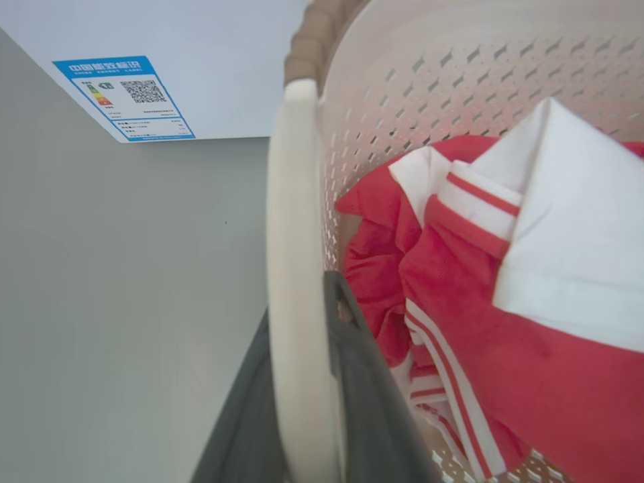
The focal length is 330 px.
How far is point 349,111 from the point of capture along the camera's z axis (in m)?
0.140

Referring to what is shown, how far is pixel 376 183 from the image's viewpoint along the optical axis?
6.68 inches

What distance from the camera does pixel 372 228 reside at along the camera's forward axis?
177 mm

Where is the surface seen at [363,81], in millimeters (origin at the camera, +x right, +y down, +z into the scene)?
(17, -68, 135)

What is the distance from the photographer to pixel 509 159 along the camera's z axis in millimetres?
124

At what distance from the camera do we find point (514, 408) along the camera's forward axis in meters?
0.123

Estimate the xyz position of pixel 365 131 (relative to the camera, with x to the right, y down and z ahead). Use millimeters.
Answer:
(21, -55, 159)

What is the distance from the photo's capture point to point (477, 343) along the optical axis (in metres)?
0.133

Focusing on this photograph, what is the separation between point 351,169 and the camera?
173 mm

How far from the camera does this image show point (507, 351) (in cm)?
12.5

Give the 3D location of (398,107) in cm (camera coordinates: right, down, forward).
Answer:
(3.7, -6.6, 15.7)

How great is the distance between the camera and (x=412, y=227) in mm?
163
